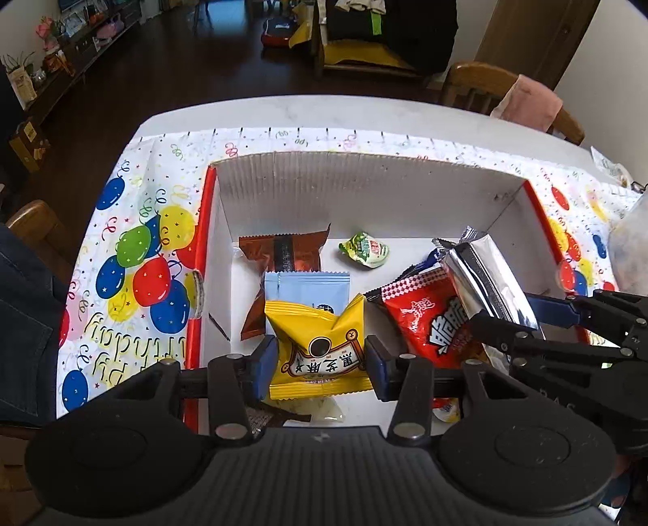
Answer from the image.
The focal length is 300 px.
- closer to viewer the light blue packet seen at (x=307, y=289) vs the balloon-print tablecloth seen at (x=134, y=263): light blue packet
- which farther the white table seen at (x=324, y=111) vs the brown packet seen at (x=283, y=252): white table
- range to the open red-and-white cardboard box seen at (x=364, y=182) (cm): 23.5
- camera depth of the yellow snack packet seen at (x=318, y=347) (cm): 14.0
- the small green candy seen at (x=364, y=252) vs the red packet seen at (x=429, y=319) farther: small green candy
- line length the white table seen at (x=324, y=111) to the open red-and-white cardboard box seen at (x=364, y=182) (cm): 23.2
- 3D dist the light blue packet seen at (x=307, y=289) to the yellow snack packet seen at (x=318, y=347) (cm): 7.3
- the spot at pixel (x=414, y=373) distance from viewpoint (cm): 9.2
